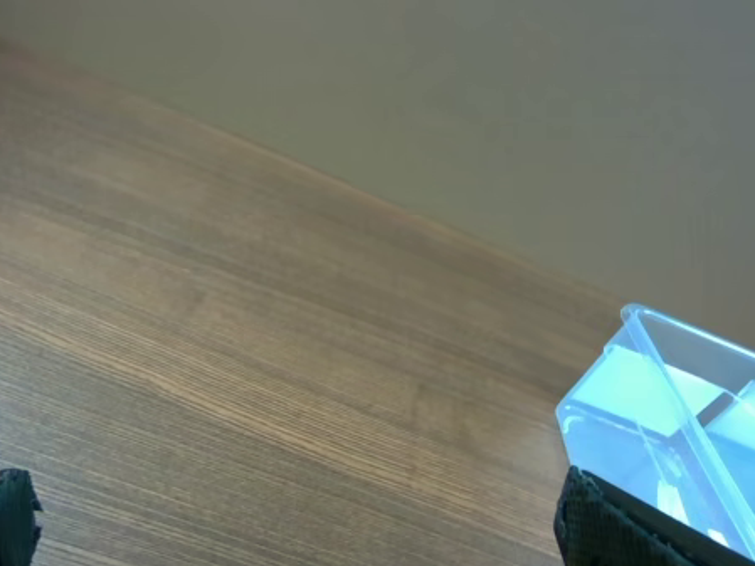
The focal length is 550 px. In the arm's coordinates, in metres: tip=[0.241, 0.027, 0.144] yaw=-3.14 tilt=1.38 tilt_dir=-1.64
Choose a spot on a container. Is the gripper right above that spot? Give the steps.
Container: at (691, 420)
Where the gripper would land: below the image
Offset right in the image ≈ 0.238 m
Offset up in the image ≈ 0.132 m
Image right, in the arm's axes = (cos(yaw), sin(yaw)) = (cos(-3.14), sin(-3.14)) = (-1.000, -0.002)
Image up, in the arm's axes = (-sin(yaw), cos(yaw)) = (0.002, -1.000)
Move = offset right × image right + offset up × image up = 0.238 × (-1.000, -0.002) + 0.132 × (0.002, -1.000) = (-0.238, -0.132) m
Goal = tip + move = (0.241, 0.027) + (-0.238, -0.132) = (0.003, -0.105) m
Length of the move = √((-0.238)² + (-0.132)²) = 0.272 m
Lined up (within 0.02 m)? 0.272 ≥ 0.02, so no
